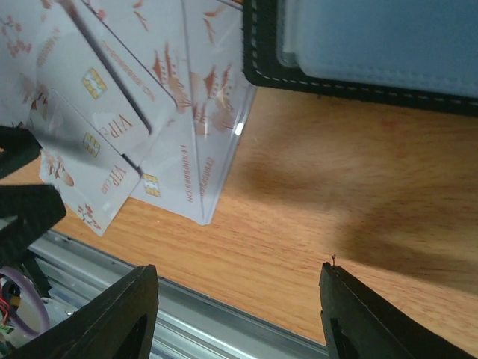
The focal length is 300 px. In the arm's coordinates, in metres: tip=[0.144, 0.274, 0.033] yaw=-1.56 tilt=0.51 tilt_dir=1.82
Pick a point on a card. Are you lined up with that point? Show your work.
Card: at (70, 69)
Going straight down, the gripper lands at: (270, 233)
Offset right in the image ~ -0.089 m
Offset up in the image ~ 0.053 m
Image right, in the arm's axes = (cos(yaw), sin(yaw)) = (cos(-1.56), sin(-1.56)) = (0.011, -1.000)
Image up, in the arm's axes = (-sin(yaw), cos(yaw)) = (1.000, 0.011)
Move = offset right * image right + offset up * image up = -0.089 * (0.011, -1.000) + 0.053 * (1.000, 0.011) = (0.052, 0.090) m
Target = tip + move = (0.144, 0.274) + (0.052, 0.090) = (0.196, 0.364) m
Distance to move = sqrt(0.052**2 + 0.090**2) = 0.104 m
Lined up (within 0.02 m)? 0.104 >= 0.02, so no
